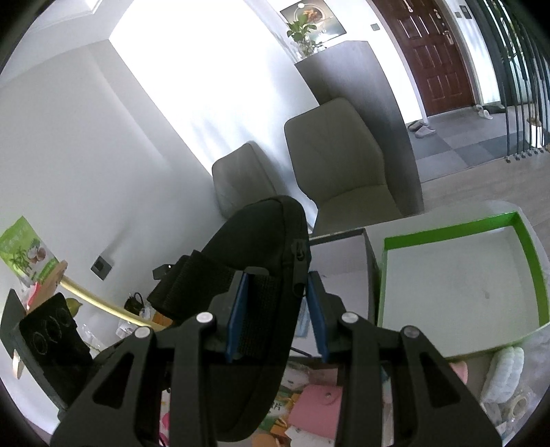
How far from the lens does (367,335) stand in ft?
0.21

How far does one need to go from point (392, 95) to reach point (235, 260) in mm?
1134

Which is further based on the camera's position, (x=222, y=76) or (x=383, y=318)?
(x=222, y=76)

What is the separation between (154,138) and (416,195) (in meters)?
1.69

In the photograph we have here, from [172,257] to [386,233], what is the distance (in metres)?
1.00

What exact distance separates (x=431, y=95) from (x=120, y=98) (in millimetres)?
3078

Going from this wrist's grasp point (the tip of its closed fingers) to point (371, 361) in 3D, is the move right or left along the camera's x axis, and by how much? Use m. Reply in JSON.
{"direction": "right", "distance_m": 0.030}

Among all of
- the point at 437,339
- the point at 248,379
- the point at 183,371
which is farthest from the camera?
the point at 437,339

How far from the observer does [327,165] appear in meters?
1.08

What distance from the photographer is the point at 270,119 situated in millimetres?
1100

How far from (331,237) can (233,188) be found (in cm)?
101.9

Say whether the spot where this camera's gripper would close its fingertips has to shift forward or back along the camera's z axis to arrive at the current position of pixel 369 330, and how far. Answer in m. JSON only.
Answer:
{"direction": "back", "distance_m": 0.062}

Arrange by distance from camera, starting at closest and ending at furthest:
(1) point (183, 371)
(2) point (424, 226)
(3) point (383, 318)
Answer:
1. (1) point (183, 371)
2. (3) point (383, 318)
3. (2) point (424, 226)

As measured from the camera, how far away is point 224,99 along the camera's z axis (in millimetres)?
1053

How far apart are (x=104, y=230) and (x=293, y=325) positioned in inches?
39.73

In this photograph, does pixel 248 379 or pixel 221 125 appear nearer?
pixel 248 379

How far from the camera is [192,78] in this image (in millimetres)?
977

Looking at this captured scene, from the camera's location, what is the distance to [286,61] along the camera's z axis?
855mm

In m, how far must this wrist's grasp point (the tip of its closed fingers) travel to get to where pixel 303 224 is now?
0.04

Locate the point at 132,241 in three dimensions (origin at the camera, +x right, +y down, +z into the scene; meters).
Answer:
(-0.688, 0.088, 0.844)

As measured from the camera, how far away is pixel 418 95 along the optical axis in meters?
1.70

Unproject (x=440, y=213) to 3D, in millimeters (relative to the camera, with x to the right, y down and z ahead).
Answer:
(353, -21, 346)

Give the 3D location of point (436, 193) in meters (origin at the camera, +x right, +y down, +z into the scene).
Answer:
(1.211, -0.227, 1.224)

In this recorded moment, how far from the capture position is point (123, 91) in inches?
33.74

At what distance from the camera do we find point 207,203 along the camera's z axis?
127.7 centimetres

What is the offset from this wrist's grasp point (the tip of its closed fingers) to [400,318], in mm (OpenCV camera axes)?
(179, 101, 111)
